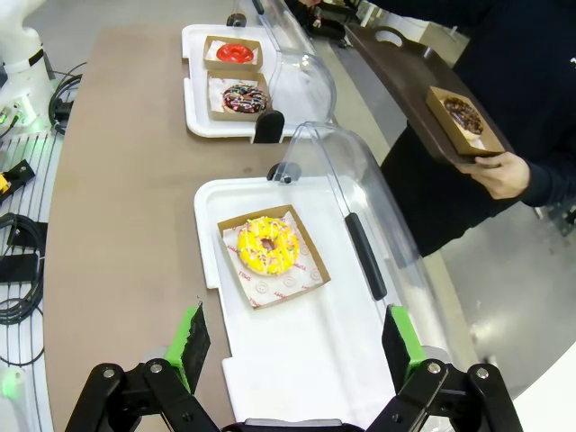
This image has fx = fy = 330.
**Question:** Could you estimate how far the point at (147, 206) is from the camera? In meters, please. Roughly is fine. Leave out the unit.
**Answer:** 0.49

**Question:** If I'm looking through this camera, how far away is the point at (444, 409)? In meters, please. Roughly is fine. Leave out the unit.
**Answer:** 0.08

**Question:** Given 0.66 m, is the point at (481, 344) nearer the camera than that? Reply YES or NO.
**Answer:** NO.

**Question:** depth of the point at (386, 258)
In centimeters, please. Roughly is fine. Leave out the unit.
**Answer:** 34

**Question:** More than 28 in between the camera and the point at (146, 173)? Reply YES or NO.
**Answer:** NO.

